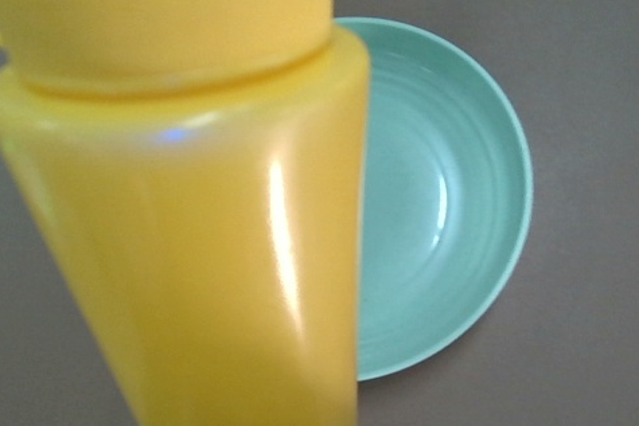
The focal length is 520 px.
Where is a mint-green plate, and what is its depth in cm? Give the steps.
Position in the image: (447, 159)
Edge pixels: (431, 34), (449, 343)
Apparent size = sqrt((449 - 431)**2 + (343 - 34)**2) = 310 px
True size ~ 16.1 cm
Depth = focal length * true size / apparent size = 520 * 16.1 / 310 = 27.0 cm
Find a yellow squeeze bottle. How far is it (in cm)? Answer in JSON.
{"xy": [175, 105], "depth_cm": 5.4}
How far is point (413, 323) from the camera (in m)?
0.258
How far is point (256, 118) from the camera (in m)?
0.056
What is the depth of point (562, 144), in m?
0.277
